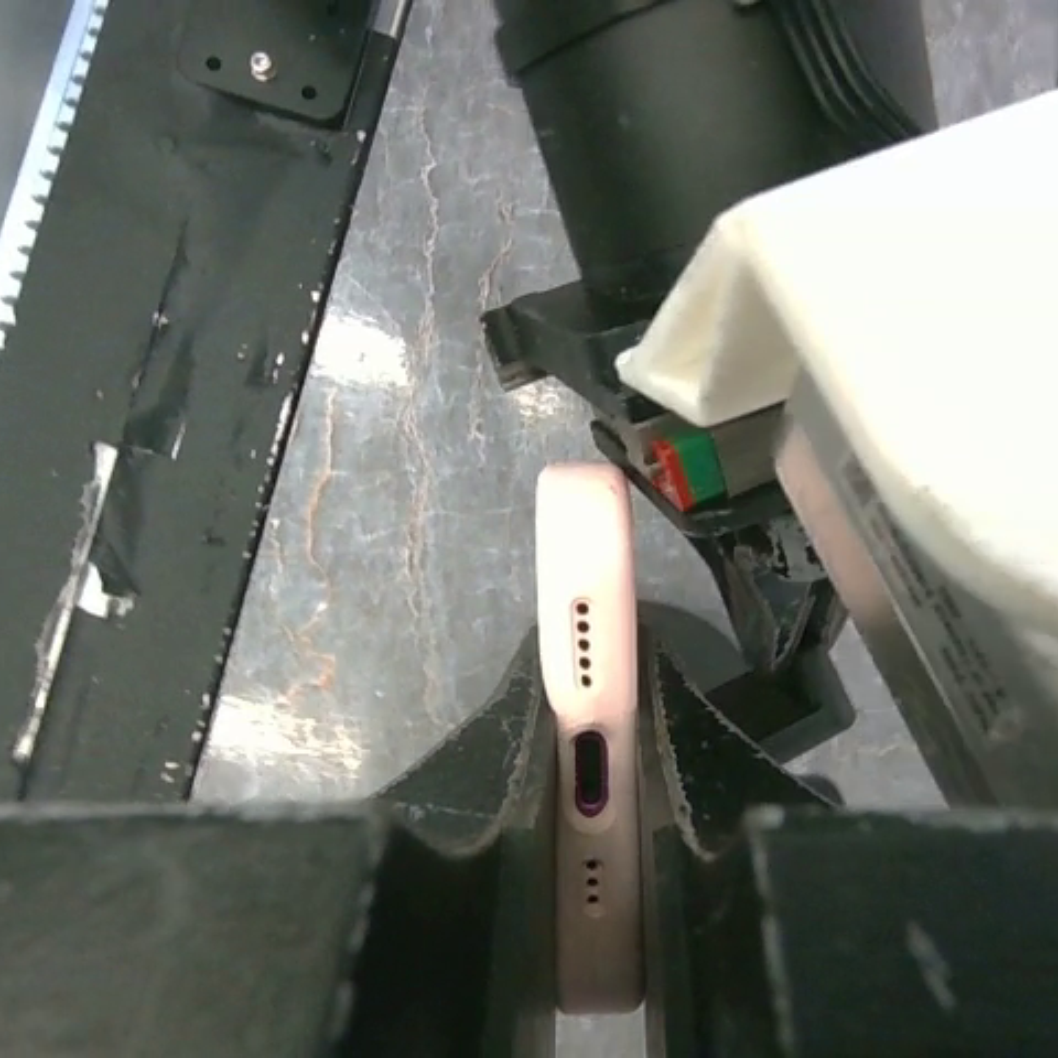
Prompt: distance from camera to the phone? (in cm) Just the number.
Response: 10.4

